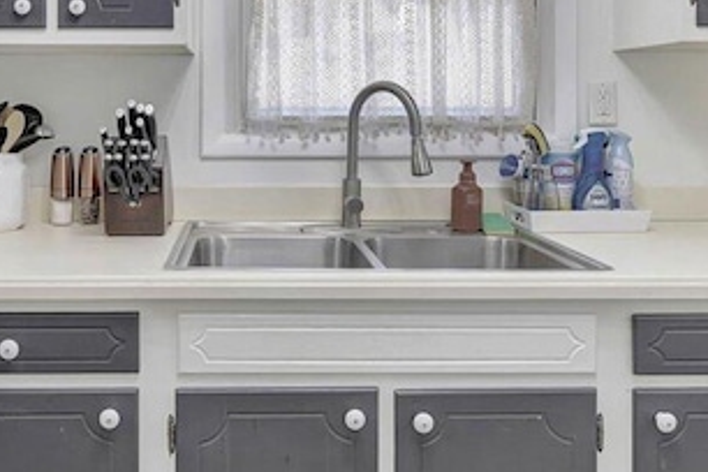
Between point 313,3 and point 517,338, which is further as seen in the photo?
point 313,3

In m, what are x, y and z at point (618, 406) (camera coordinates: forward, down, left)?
(1.56, 0.30, -0.47)

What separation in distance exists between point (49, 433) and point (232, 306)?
392 millimetres

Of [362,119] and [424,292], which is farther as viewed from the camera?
[362,119]

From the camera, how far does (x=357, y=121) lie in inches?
81.6

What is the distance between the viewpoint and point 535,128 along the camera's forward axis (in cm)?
212

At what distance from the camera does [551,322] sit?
60.4 inches

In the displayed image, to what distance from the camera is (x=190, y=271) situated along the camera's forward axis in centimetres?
150

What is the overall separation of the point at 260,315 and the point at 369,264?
463mm

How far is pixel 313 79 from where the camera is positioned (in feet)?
7.04

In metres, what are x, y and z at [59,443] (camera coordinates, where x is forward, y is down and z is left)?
(1.48, 0.36, 0.52)

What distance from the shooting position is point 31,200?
210 cm

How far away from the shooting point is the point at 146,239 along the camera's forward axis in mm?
1858

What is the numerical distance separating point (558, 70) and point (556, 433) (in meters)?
1.05

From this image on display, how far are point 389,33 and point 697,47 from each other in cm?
78

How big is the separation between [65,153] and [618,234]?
53.2 inches

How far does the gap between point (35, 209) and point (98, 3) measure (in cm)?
61

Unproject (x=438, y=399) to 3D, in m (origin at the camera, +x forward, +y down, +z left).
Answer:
(1.53, 0.29, -0.15)

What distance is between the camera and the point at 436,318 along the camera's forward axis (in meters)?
1.52

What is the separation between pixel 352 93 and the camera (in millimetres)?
2167

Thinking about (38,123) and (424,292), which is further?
(38,123)
